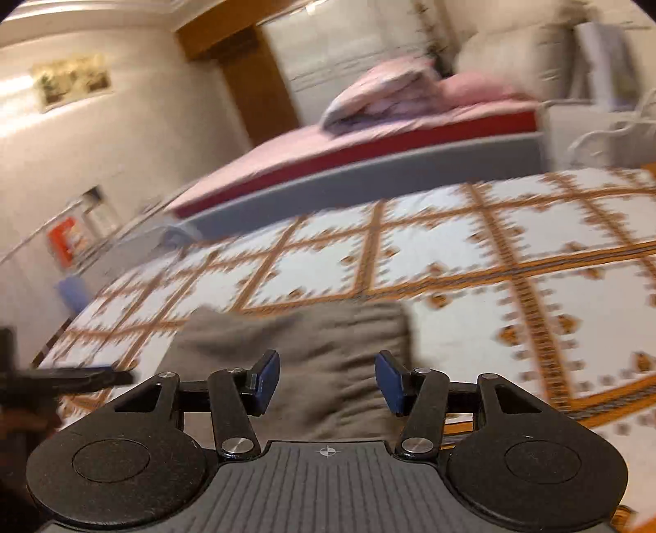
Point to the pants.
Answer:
(312, 353)

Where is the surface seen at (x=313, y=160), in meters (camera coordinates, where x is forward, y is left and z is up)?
(1.171, 0.061, 0.507)

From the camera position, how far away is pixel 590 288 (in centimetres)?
24.3

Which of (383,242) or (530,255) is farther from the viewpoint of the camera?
(383,242)

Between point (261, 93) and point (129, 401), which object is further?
point (261, 93)

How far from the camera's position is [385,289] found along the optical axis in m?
0.38

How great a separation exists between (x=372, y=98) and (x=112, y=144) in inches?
101.40

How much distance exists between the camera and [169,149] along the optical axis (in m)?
2.85

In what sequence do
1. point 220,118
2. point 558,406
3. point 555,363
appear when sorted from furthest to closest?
point 220,118, point 555,363, point 558,406

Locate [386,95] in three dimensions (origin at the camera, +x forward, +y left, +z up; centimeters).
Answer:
(108.8, -24.2, 79.3)

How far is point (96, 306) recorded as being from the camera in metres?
0.75

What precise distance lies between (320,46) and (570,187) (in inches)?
148.40

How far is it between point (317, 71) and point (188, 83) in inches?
68.59

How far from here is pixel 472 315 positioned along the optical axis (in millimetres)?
290

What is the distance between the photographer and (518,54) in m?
0.87

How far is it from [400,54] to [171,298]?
12.268 ft

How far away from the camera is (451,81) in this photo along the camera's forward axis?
43.77 inches

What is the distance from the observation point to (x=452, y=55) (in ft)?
8.55
